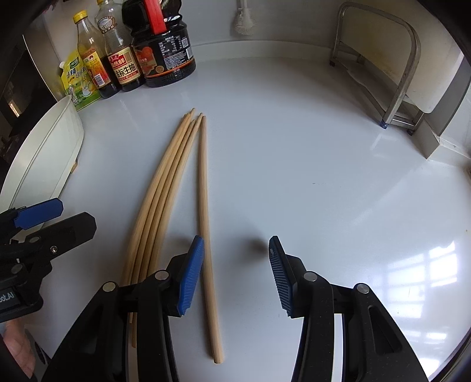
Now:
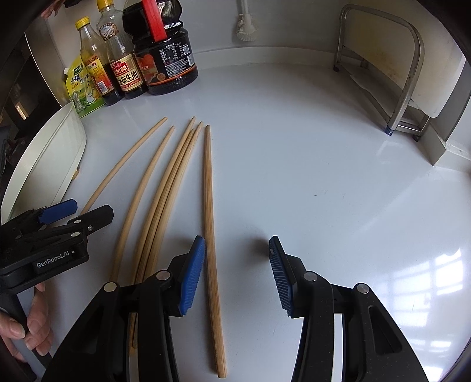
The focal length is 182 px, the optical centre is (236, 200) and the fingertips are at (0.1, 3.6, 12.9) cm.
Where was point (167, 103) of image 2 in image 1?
[165, 96]
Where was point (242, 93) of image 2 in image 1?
[239, 85]
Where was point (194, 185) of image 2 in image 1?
[191, 181]
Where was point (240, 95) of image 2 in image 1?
[237, 88]
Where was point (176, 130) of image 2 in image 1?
[175, 121]
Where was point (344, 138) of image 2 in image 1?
[340, 131]
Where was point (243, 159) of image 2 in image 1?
[241, 151]
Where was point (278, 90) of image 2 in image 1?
[276, 83]
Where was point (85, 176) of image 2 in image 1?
[83, 169]
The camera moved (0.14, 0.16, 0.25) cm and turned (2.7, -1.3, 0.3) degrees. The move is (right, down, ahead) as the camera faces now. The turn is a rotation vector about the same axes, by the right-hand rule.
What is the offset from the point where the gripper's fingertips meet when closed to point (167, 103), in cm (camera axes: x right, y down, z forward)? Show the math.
In image 1: (165, 96)
Lens distortion: too large to triangulate
Depth by eye ~ 24.3 cm
Right of the camera ~ -10.9 cm
Down from the camera ~ -15.3 cm
Offset = (right, down, depth) - fingertips = (-10.9, -15.3, 24.3) - (0.1, 3.6, 12.9) = (-11.0, -18.9, 11.4) cm
If I closed now, would that point be between the fingertips? no
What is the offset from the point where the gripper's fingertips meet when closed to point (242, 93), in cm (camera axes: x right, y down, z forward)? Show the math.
In image 1: (239, 85)
Lens distortion: too large to triangulate
Depth by eye ~ 22.9 cm
Right of the camera ~ 0.8 cm
Down from the camera ~ -15.5 cm
Offset = (right, down, depth) - fingertips = (0.8, -15.5, 22.9) - (0.1, 3.6, 12.9) = (0.7, -19.1, 10.0) cm
If I closed now, would that point be between the fingertips? no
